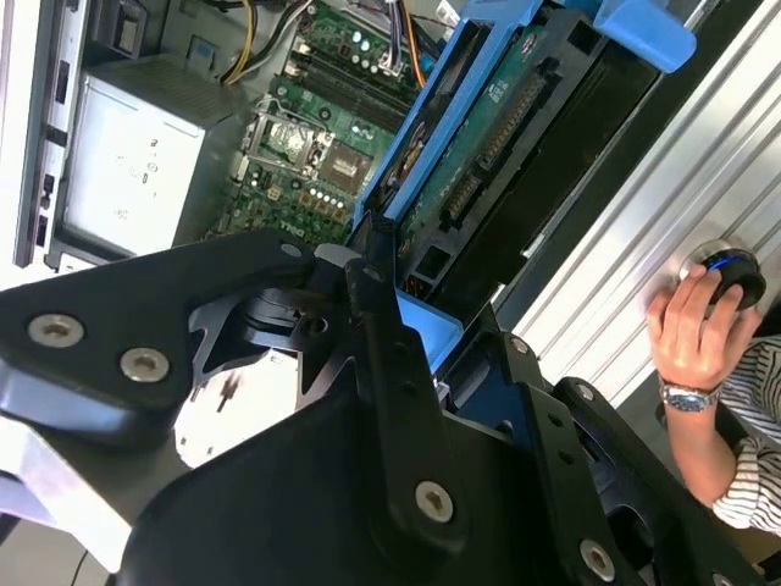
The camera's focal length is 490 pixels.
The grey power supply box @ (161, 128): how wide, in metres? 0.124 meters.
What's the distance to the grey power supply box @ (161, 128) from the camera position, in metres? 0.319 meters.
